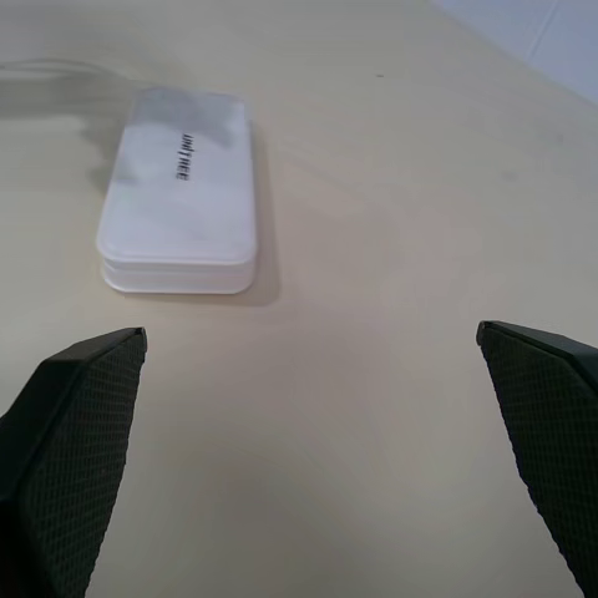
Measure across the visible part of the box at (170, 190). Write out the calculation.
Physical size: about 7.0 cm
Edge pixels: (107, 189), (254, 192)
Apparent size = sqrt((254 - 107)^2 + (192 - 189)^2) = 147 px
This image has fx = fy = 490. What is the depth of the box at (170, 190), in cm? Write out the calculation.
Distance = focal length * physical size / apparent size = 490 * 7.0 / 147 = 23.3 cm
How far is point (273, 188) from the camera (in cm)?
29.6
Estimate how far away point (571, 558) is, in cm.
7.2
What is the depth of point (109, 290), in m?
0.23
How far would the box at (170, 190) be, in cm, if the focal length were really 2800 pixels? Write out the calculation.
Distance = focal length * physical size / apparent size = 2800 * 7.0 / 147 = 133.3 cm
